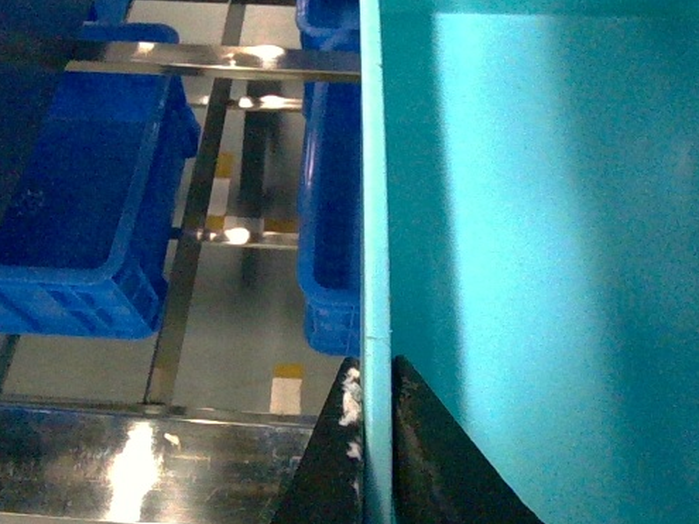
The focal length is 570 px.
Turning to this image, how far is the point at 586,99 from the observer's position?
21.7cm

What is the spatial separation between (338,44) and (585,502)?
1.818ft

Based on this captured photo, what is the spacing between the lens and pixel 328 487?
69mm

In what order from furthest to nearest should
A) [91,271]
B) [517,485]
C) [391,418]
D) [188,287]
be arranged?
1. [188,287]
2. [91,271]
3. [517,485]
4. [391,418]

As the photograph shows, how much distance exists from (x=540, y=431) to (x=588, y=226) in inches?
2.87

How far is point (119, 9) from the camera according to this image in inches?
31.21

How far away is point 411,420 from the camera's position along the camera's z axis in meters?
0.081

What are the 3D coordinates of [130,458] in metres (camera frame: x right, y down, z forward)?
(-0.077, 0.069, 0.198)

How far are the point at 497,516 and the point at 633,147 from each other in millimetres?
184

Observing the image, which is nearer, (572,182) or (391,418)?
(391,418)

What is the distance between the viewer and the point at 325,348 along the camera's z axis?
22.93 inches

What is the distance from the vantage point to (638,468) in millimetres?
176

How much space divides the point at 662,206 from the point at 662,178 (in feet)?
0.037

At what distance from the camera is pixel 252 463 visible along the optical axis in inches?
7.85

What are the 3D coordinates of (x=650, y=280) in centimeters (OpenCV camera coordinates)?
(10.2, 0.6, 19.8)

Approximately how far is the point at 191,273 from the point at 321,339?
0.654 feet

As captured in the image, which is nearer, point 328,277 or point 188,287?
point 328,277

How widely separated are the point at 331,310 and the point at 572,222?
31.9 centimetres

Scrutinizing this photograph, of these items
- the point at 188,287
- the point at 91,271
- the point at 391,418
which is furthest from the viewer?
the point at 188,287

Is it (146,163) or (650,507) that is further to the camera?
(146,163)

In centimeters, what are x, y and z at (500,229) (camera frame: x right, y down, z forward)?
(5.1, -1.1, 19.8)

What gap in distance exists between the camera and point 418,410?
0.270 ft

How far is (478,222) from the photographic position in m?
0.198
